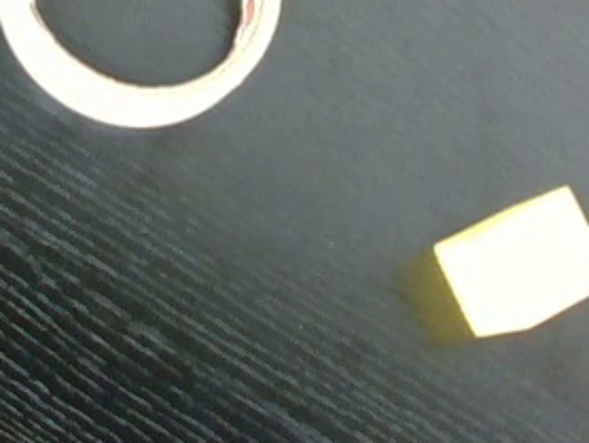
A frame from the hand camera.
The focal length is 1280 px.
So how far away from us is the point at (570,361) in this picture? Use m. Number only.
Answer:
0.474
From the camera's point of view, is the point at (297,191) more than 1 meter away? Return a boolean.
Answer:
false
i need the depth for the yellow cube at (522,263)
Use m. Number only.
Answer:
0.428
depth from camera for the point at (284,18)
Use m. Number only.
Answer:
0.452
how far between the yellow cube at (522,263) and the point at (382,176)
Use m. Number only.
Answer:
0.060
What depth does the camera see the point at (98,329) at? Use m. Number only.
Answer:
0.410
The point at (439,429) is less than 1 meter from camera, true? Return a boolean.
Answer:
true
